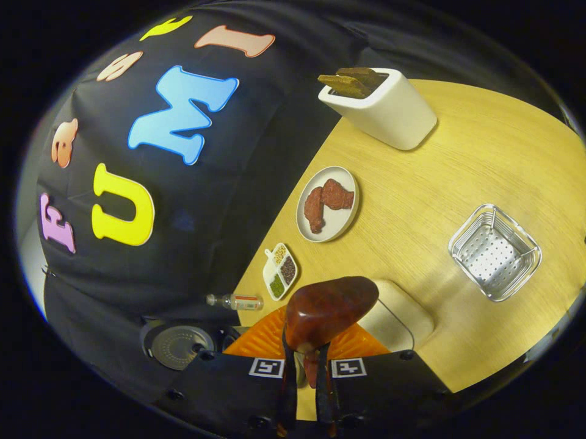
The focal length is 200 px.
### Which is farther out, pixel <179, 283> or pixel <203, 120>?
pixel <179, 283>

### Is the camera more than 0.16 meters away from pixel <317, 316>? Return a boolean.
false

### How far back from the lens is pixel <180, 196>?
roughly 0.613 meters

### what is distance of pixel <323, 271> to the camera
roughly 0.433 meters

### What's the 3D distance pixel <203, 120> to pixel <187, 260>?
roughly 0.613 meters

